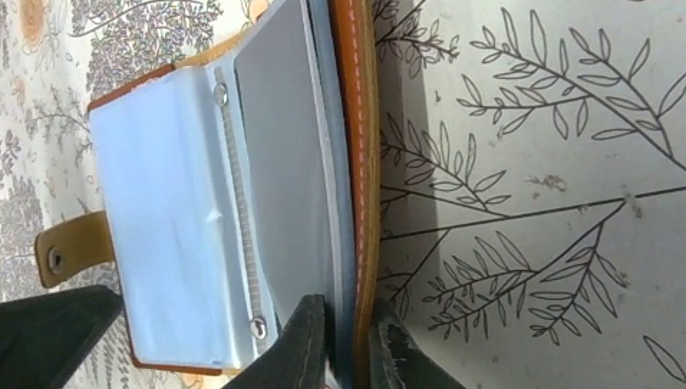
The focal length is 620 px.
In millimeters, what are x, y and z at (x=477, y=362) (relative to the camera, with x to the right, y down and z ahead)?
(30, 37, 134)

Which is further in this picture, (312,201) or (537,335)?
(312,201)

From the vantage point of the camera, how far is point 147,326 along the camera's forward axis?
21.1cm

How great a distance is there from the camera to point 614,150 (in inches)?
4.26

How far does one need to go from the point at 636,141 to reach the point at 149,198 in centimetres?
15.3

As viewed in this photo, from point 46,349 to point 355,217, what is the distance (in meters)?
0.145

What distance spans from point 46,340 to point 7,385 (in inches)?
0.74

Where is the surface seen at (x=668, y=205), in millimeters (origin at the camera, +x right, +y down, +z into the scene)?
(54, 2, 102)

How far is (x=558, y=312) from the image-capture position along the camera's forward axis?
4.65 inches

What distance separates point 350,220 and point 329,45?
0.125 ft

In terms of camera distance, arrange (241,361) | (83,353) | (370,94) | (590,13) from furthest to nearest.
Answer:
(83,353), (241,361), (370,94), (590,13)

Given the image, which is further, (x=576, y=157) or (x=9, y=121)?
(x=9, y=121)

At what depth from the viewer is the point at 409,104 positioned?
0.143 meters

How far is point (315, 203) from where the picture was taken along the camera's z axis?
14.3 cm

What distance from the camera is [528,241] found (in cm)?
12.2

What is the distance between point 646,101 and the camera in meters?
0.104

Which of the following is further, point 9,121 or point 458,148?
point 9,121

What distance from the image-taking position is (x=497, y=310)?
12.9 centimetres

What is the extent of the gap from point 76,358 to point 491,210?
16.6cm

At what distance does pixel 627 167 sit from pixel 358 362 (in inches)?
2.66

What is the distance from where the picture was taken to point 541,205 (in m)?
0.120

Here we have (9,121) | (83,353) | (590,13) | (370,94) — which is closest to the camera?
(590,13)

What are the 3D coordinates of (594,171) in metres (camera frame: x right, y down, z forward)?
(0.045, -0.004, 0.111)
